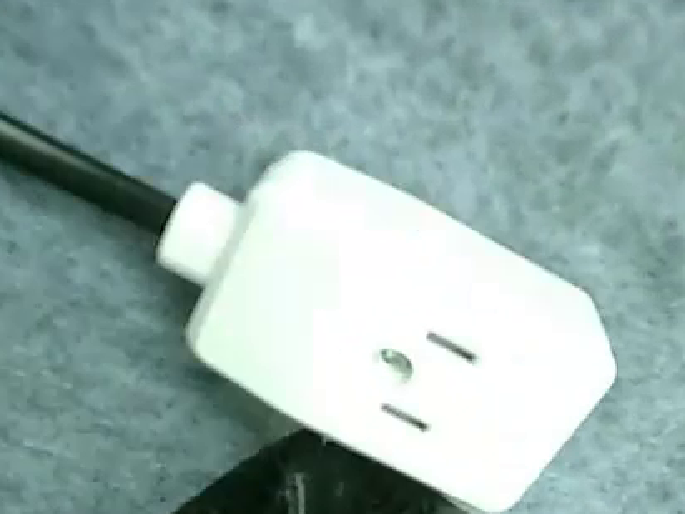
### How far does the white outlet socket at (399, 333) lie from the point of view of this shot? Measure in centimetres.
8.6 cm.

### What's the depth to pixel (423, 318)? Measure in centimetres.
8.5 cm.

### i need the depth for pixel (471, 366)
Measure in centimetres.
8.8 cm.

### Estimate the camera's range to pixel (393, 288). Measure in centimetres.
8.4 cm.

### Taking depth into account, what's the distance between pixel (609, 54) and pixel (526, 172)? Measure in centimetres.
1.7 cm.

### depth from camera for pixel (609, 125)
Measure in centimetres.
9.6 cm.

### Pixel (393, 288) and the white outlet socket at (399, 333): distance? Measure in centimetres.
0.6 cm.

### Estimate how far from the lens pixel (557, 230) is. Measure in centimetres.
10.3 cm.

